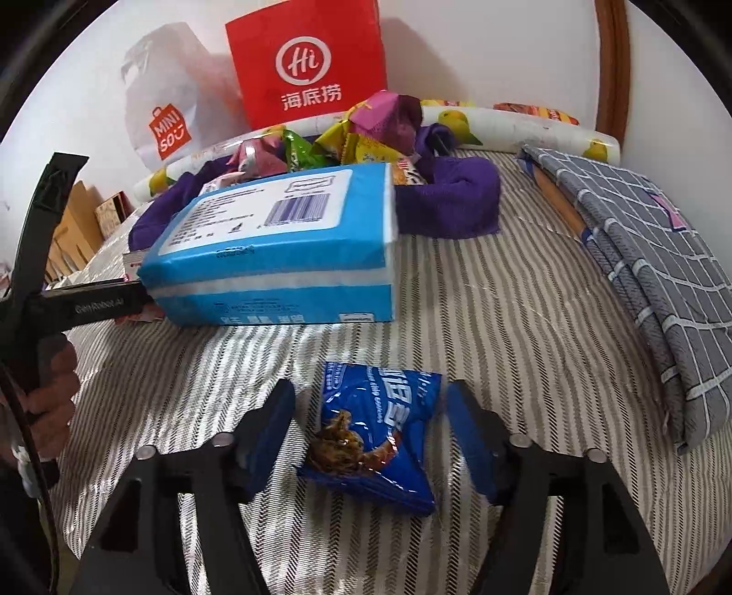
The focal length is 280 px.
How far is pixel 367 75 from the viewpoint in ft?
0.98

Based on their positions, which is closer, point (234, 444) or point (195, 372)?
point (234, 444)

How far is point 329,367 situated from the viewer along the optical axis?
0.12 m

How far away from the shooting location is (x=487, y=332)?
0.464ft

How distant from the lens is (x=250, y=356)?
5.70 inches

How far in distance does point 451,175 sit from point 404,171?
0.04 m

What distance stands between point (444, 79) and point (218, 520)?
1.988ft

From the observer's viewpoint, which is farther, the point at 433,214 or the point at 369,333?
the point at 433,214

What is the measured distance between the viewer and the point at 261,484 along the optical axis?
66mm

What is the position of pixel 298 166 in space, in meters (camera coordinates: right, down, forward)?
(-0.070, -0.137, 0.236)

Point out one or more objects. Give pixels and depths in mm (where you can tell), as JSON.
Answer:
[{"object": "towel", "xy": [453, 202], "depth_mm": 178}, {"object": "blue snack packet", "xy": [371, 430], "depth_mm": 103}, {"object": "grey checked cloth", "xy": [650, 256]}, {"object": "blue tissue pack", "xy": [279, 247], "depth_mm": 117}]

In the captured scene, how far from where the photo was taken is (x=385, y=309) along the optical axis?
143 mm

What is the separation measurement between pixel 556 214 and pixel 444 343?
0.628 ft

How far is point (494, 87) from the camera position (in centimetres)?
37.1

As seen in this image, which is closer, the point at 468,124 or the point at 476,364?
the point at 476,364

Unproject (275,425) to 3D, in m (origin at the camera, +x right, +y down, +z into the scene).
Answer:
(-0.034, 0.040, 0.088)

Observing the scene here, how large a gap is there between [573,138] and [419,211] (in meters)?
0.34

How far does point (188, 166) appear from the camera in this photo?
0.35 m
